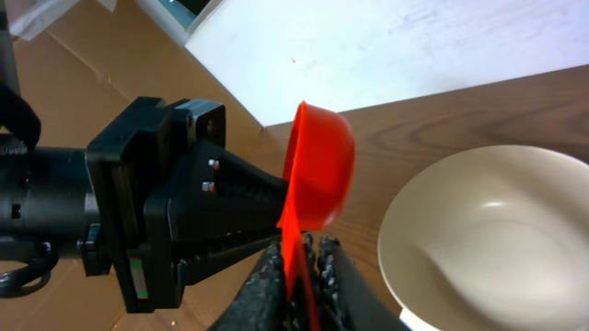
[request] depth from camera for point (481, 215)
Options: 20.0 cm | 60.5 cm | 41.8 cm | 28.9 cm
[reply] 28.9 cm
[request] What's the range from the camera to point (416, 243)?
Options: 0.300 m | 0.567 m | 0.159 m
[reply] 0.300 m
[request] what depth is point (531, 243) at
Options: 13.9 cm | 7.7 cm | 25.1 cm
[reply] 25.1 cm
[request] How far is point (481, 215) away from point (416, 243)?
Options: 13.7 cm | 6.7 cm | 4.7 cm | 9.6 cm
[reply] 6.7 cm
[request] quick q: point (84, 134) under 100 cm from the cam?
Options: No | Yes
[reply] Yes
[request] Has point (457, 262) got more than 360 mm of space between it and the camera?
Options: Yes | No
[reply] No
